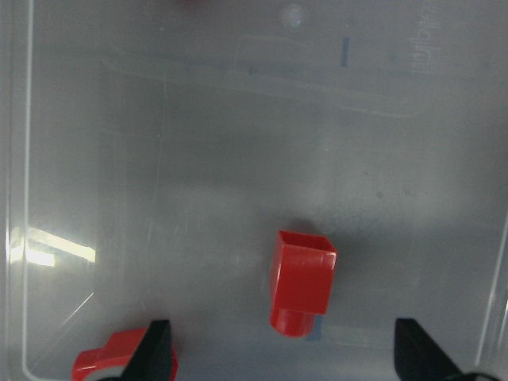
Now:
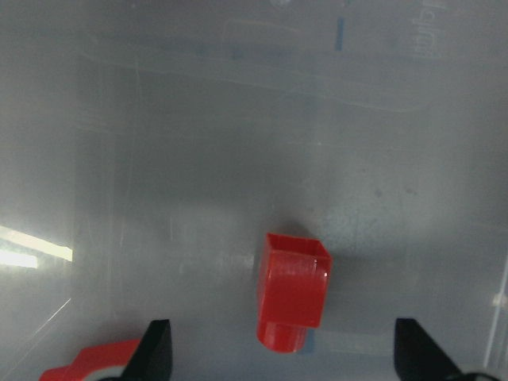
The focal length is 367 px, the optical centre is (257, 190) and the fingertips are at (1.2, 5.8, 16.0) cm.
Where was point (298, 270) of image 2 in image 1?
[307, 262]
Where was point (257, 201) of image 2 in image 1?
[269, 201]
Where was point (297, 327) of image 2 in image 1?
[306, 313]
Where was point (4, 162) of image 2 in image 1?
[35, 168]
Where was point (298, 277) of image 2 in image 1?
[307, 268]
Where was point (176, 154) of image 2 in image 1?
[196, 158]
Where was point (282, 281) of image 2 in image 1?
[293, 272]
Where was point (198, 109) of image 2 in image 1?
[216, 117]
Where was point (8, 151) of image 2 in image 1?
[38, 157]
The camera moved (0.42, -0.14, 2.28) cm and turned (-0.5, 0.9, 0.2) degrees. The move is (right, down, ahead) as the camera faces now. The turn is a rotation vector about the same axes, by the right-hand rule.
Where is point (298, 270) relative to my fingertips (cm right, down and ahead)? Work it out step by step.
In image 1: (307, 262)
Lens distortion: small
With the camera's turn undone = (307, 262) rotated by (0.5, -0.9, -0.2) degrees = (301, 258)
Disparity in y = 258 - 270 = -12 px
Pixels from centre = 258 - 190 = 68 px
Depth = (focal length * move down - pixels from centre * move ahead) / disparity = (367 * (-0.14) - 68 * 2.28) / (-12) = (-51.38 - 155.04) / (-12) = -206.42 / (-12) = 17.2 cm
Right of the camera = (x - centre x) * depth / focal length = (298 - 257) * 17.2 / 367 = 1.9 cm
Down from the camera = (y - centre y) * depth / focal length = (270 - 190) * 17.2 / 367 = 3.7 cm
From the fingertips = (right, down, depth) - fingertips = (1.9, 3.7, 17.2) - (1.2, 5.8, 16.0) = (0.7, -2.1, 1.2) cm
If I closed now, would that point be between the fingertips? no
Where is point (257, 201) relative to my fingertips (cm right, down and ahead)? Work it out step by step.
In image 1: (269, 201)
Lens distortion: small
With the camera's turn undone = (269, 201) rotated by (0.5, -0.9, -0.2) degrees = (263, 198)
Disparity in x = 263 - 257 = 6 px, too small to triangulate
Depth ≈ 21.0 cm
Right of the camera = (x - centre x) * depth / focal length = (257 - 257) * 21.0 / 367 = 0.0 cm
Down from the camera = (y - centre y) * depth / focal length = (201 - 190) * 21.0 / 367 = 0.6 cm
From the fingertips = (right, down, depth) - fingertips = (0.0, 0.6, 21.0) - (1.2, 5.8, 16.0) = (-1.2, -5.2, 5.0) cm
If I closed now, would that point be between the fingertips? no
